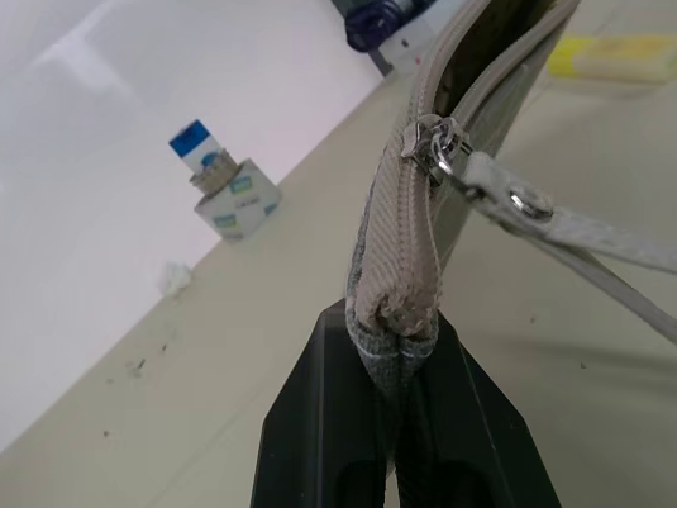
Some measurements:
Would you say the pouch at [394, 317] is behind the spot at [418, 25], depth-wise, from the camera's view? Reply YES or NO.

NO

So how far away from us is the spot at [357, 369] in this picture? Round it.

Approx. 3 inches

Compare the spot at [272, 231] with the spot at [172, 361]: which one is closer to the camera?

The spot at [172, 361]

Can you measure the pouch at [394, 317] to the spot at [172, 361]? Round it.

Approx. 16 inches

Let me know the depth of the spot at [628, 389]. Round it.

Approx. 5 inches

Would you say the spot at [592, 50] lies more than 24 inches from where the camera is? Reply YES or NO.

NO

What distance separates the spot at [357, 369] from the spot at [592, 50]? Round it.

Approx. 12 inches

